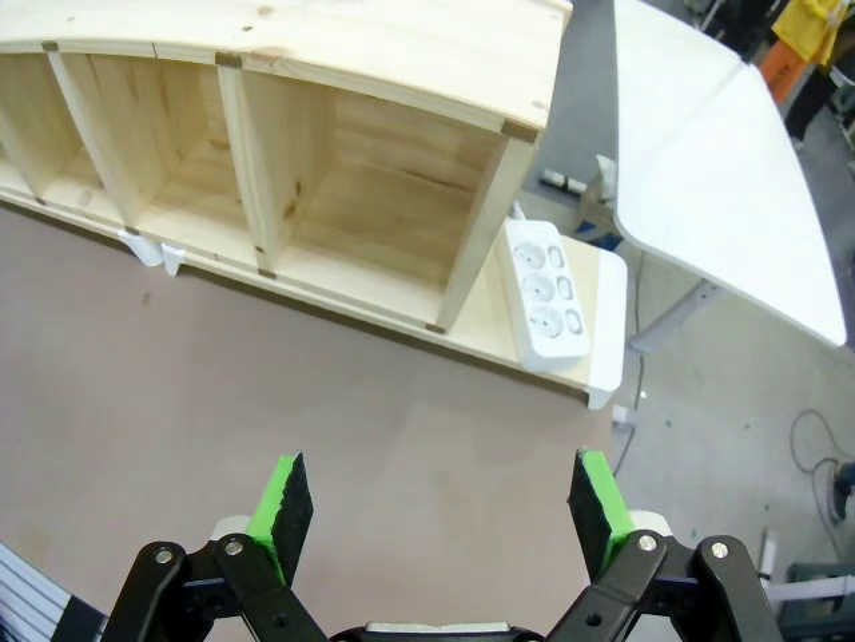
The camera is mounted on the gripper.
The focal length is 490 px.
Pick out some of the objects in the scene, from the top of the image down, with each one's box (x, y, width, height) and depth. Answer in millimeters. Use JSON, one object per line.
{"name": "white table", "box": [615, 0, 231, 353], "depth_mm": 846}
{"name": "orange bag", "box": [760, 40, 47, 63], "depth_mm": 2413}
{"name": "wooden shelf", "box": [138, 138, 117, 130], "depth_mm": 515}
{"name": "wooden shelf", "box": [43, 147, 80, 78], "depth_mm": 498}
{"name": "wooden shelf", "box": [275, 160, 195, 162], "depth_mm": 532}
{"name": "white power strip", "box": [497, 219, 93, 153], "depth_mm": 504}

